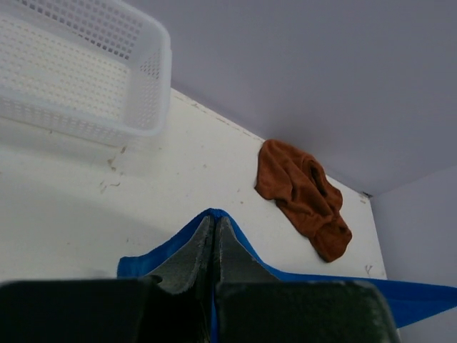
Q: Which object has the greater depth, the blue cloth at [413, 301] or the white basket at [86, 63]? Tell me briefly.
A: The white basket is further away.
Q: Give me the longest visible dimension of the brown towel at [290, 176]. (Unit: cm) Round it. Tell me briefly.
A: Approximately 33 centimeters.
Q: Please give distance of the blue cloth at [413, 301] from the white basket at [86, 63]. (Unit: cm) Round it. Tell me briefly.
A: 65 centimeters or so.
